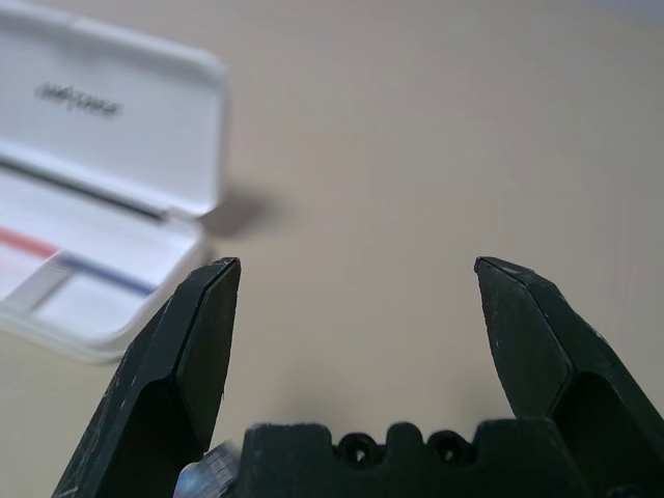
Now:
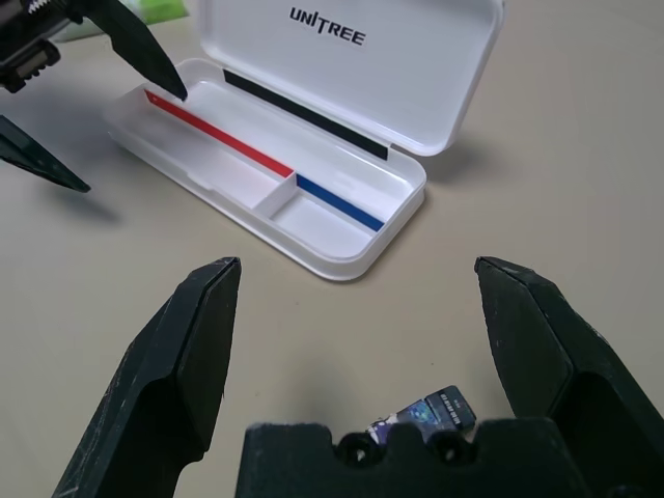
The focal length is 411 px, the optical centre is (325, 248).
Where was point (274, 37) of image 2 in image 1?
[25, 114]
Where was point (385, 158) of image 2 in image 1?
[161, 222]
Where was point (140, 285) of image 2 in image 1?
out of view
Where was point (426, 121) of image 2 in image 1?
[195, 182]
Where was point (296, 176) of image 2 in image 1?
[63, 256]
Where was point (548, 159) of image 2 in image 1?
[318, 200]
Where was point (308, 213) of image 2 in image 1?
[77, 292]
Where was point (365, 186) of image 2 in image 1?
[142, 253]
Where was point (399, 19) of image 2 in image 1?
[145, 90]
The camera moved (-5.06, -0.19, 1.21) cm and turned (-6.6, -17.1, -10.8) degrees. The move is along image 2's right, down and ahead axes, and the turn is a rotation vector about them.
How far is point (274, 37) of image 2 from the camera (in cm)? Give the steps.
Same point in image 1: (25, 114)
Lens distortion: small
Without the rotation = (25, 114) rotated by (6.6, 17.1, 10.8) degrees = (203, 44)
Shift in x = 203 − 274 = -71 px
Pixels from centre = 203 − 325 = -122 px
Depth = (focal length × move right − pixels from centre × move ahead) / shift = (411 × (-5.06) − (-122) × 1.21) / (-71) = (-2079.66 − (-147.62)) / (-71) = -1932.04 / (-71) = 27.2 cm
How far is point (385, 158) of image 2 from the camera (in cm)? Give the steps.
Same point in image 1: (161, 222)
Lens distortion: small
Without the rotation = (161, 222) rotated by (6.6, 17.1, 10.8) degrees = (301, 159)
Shift in x = 301 − 385 = -84 px
Pixels from centre = 301 − 325 = -24 px
Depth = (focal length × move right − pixels from centre × move ahead) / shift = (411 × (-5.06) − (-24) × 1.21) / (-84) = (-2079.66 − (-29.04)) / (-84) = -2050.62 / (-84) = 24.4 cm
